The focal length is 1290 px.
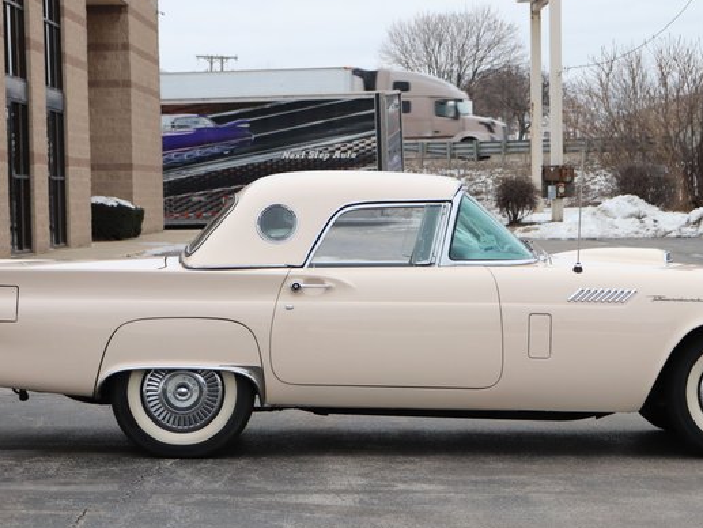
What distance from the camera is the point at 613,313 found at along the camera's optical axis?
6702mm

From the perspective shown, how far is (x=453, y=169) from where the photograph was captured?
5753 centimetres

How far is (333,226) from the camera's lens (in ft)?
23.0

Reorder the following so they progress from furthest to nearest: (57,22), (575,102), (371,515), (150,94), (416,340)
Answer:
(575,102)
(150,94)
(57,22)
(416,340)
(371,515)

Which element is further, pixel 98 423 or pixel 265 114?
pixel 265 114

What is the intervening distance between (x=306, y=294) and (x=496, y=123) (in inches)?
2196

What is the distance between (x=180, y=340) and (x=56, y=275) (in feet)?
2.54

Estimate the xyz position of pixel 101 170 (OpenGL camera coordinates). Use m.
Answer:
(-7.18, 2.68, -37.35)

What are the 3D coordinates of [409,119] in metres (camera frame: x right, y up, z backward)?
(2.58, 6.39, -56.86)

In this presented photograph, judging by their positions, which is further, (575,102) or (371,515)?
(575,102)

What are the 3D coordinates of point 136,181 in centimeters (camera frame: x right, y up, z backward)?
(-620, 238, -3750)

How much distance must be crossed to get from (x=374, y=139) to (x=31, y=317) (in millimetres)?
33263

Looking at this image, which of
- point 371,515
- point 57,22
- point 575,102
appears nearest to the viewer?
point 371,515

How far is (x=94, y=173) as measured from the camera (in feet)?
123

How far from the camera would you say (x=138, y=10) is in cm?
3746

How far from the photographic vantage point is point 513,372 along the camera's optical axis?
263 inches

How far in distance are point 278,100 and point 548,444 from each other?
111ft

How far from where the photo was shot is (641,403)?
6764 mm

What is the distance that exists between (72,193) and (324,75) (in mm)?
15395

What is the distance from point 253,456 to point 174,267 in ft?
3.78

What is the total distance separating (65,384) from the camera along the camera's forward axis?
6880mm

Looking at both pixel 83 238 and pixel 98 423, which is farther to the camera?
pixel 83 238

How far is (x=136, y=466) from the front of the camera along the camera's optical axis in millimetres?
6779
